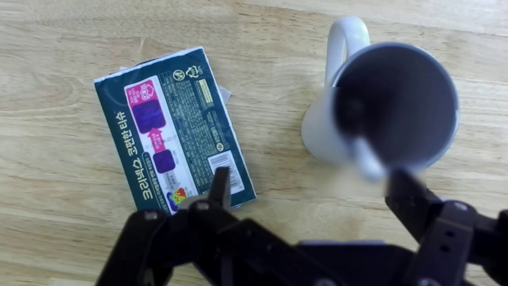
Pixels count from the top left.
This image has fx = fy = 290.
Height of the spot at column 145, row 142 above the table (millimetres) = 32
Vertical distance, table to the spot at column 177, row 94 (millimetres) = 32
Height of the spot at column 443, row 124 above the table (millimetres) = 121
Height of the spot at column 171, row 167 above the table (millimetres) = 32
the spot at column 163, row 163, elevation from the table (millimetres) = 32
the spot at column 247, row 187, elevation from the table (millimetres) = 25
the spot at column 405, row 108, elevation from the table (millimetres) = 84
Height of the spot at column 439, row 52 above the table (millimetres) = 0
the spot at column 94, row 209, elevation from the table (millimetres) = 0
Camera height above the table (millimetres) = 307
